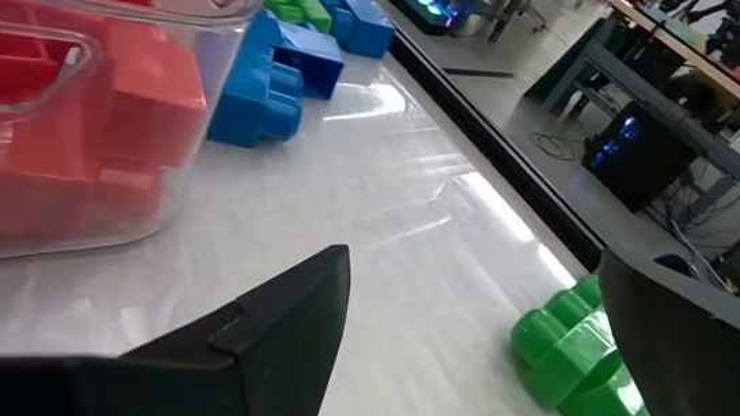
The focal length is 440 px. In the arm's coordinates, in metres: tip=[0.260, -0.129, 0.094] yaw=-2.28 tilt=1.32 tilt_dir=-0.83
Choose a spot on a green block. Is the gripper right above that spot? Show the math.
Green block: pixel (574, 345)
Going straight down, the gripper lands: below the image
Offset right in the image ≈ 0.098 m
Offset up in the image ≈ 0.051 m
Image right, in the arm's axes = (cos(yaw), sin(yaw)) = (cos(-2.28), sin(-2.28)) = (-0.651, -0.759)
Image up, in the arm's axes = (-sin(yaw), cos(yaw)) = (0.759, -0.651)
Move = offset right × image right + offset up × image up = 0.098 × (-0.651, -0.759) + 0.051 × (0.759, -0.651) = (-0.025, -0.108) m
New position = tip + move = (0.260, -0.129) + (-0.025, -0.108) = (0.235, -0.237) m
Distance to move = √((-0.025)² + (-0.108)²) = 0.111 m
Lined up (within 0.02 m)? 0.111 ≥ 0.02, so no
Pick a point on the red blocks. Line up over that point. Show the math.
Red blocks: pixel (80, 125)
Going straight down, the gripper lands: below the image
Offset right in the image ≈ -0.114 m
Offset up in the image ≈ 0.041 m
Image right, in the arm's axes = (cos(yaw), sin(yaw)) = (cos(-2.28), sin(-2.28)) = (-0.651, -0.759)
Image up, in the arm's axes = (-sin(yaw), cos(yaw)) = (0.759, -0.651)
Move = offset right × image right + offset up × image up = -0.114 × (-0.651, -0.759) + 0.041 × (0.759, -0.651) = (0.105, 0.060) m
New position = tip + move = (0.260, -0.129) + (0.105, 0.060) = (0.365, -0.069) m
Distance to move = √(0.105² + 0.060²) = 0.121 m
Lined up already (within 0.02 m)? 0.121 ≥ 0.02, so no
